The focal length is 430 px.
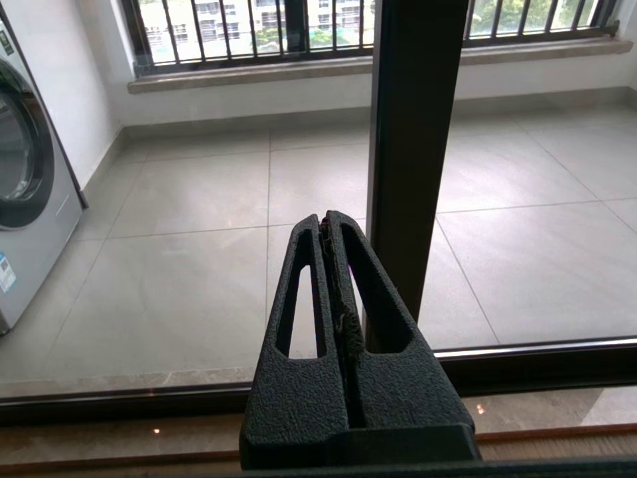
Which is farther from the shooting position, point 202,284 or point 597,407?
point 202,284

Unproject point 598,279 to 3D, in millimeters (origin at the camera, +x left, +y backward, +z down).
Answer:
(-780, -1238, 115)

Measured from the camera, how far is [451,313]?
116.0 centimetres

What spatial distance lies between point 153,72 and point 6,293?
1242 millimetres

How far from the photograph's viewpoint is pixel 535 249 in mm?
1335

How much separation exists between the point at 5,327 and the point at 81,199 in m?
0.531

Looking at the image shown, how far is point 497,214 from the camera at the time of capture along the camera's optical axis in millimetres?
1452

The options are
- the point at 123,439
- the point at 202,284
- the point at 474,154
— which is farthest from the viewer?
the point at 474,154

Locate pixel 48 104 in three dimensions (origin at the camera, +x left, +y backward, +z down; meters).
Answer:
(0.885, -1.327, -0.441)

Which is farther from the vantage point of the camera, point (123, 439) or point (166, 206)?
point (166, 206)

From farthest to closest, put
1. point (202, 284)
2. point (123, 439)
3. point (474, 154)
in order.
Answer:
point (474, 154), point (202, 284), point (123, 439)

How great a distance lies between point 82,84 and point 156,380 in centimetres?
120.6

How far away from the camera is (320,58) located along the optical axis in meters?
1.940

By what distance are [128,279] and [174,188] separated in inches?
17.88

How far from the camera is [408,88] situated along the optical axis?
0.504m

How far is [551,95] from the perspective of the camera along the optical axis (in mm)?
2037

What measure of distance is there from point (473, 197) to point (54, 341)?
1.388m

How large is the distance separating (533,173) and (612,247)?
15.89 inches

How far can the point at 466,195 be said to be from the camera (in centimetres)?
153.6

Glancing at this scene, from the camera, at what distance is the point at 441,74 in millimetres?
497

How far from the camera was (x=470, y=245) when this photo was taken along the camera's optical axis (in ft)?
4.421

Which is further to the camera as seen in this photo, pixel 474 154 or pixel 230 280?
pixel 474 154

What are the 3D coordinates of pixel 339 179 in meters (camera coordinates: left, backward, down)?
(-0.073, -1.603, -0.221)
